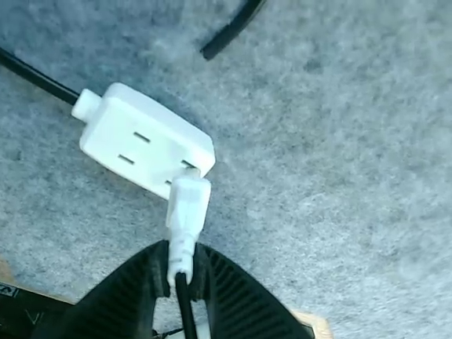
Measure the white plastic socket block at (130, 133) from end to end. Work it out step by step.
Actual span ≈ 5.2 cm
Edge pixels: (77, 101), (184, 167)
Span in the image = √((184 - 77)² + (167 - 101)²) = 126 px
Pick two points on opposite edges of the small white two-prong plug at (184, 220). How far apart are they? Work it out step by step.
Actual span ≈ 4.1 cm
Edge pixels: (171, 286), (193, 176)
Span in the image = √((193 - 171)² + (286 - 176)²) = 112 px
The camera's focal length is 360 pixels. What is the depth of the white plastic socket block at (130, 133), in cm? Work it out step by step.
Depth = focal length · actual span / span in the image = 360 · 5.2 / 126 = 14.9 cm
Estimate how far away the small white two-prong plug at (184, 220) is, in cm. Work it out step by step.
Depth = focal length · actual span / span in the image = 360 · 4.1 / 112 = 13.2 cm
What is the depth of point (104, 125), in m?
0.144
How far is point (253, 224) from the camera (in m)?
0.193
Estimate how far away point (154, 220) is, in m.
0.193
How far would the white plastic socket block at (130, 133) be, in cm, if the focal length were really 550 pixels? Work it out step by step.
Depth = focal length · actual span / span in the image = 550 · 5.2 / 126 = 22.7 cm
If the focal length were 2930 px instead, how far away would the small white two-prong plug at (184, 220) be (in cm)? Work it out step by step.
Depth = focal length · actual span / span in the image = 2930 · 4.1 / 112 = 107.3 cm
